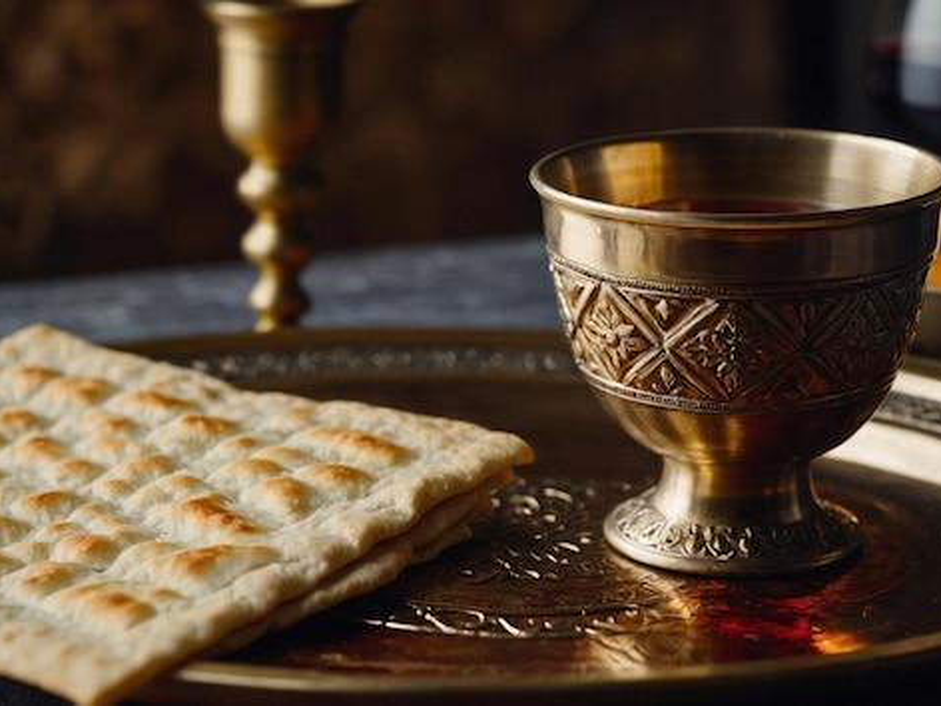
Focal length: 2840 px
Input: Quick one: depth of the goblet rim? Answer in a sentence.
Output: The depth is 0.571 m.
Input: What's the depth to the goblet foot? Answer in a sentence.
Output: I'd say 0.620 m.
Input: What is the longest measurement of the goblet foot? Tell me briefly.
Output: About 0.056 m, I think.
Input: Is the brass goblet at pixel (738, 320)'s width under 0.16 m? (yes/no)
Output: yes
